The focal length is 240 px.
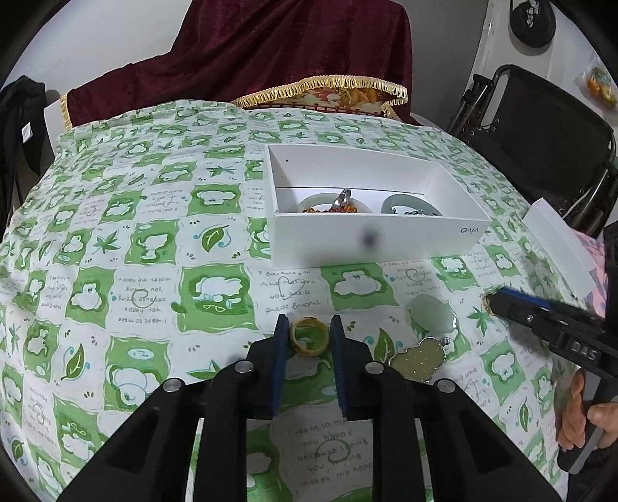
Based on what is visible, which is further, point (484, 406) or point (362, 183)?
point (362, 183)

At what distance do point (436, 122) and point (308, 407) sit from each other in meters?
1.004

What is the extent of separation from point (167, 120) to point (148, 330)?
1.251 ft

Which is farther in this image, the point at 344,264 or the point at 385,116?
the point at 385,116

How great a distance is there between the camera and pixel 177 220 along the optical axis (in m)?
0.162

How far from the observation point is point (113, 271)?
123 mm

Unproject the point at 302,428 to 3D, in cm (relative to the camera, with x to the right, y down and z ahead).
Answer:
(-0.3, 7.9, 9.3)

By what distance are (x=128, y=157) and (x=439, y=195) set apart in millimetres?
393

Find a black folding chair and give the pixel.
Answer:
[540,135]

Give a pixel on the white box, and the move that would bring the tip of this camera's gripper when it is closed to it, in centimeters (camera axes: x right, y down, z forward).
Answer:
(370,241), offset (4.0, -4.8, 1.9)

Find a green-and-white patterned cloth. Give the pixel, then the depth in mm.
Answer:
(216, 293), 131 mm

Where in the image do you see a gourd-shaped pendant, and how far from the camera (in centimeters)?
(419, 363), 12.3 centimeters

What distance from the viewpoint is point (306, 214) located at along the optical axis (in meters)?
0.123

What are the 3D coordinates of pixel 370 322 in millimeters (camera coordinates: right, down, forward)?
(37, 36, 137)

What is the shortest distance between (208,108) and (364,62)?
0.308 metres

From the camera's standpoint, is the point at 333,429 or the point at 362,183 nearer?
the point at 333,429

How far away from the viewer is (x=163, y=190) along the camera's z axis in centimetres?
18.3

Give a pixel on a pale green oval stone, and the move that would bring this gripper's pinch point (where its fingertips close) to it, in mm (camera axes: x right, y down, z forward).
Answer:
(430,313), offset (84, 1, 16)

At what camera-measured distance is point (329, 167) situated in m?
0.203

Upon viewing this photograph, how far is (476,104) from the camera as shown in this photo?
52.8cm

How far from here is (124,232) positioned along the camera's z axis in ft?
0.482

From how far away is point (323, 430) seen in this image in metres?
0.094

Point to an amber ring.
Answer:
[309, 340]
